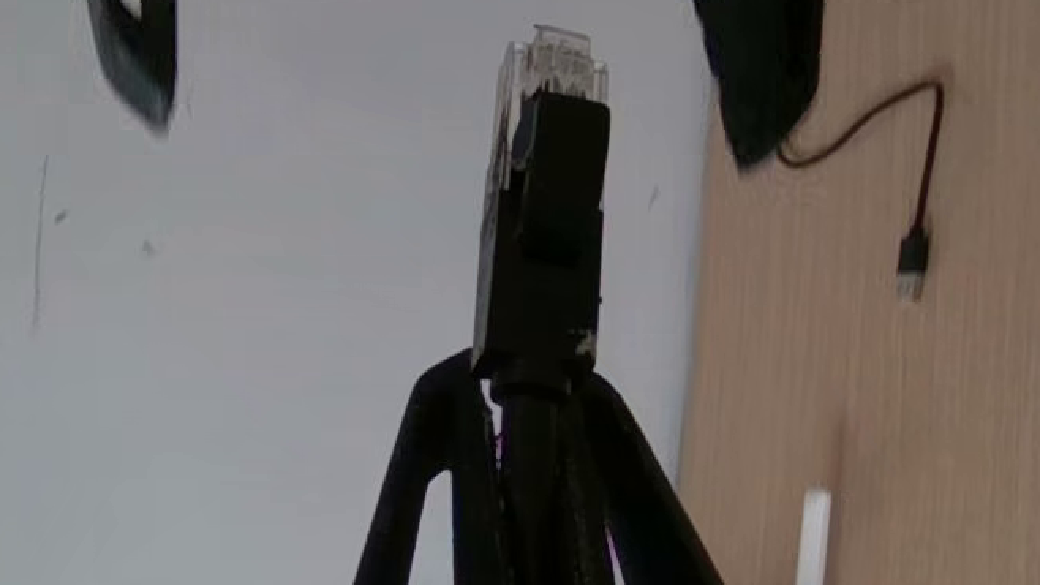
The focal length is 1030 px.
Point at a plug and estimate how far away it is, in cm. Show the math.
Position in the image: (917, 236)
Edge pixels: (906, 301), (919, 224)
Size in pixels = sqrt((919 - 906)^2 + (301 - 224)^2) = 78 px
Real size: about 3.3 cm
Depth = focal length * real size / size in pixels = 1030 * 3.3 / 78 = 43.6 cm
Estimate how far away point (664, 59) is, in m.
0.64
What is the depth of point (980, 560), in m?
0.39
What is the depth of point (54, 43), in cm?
54.3
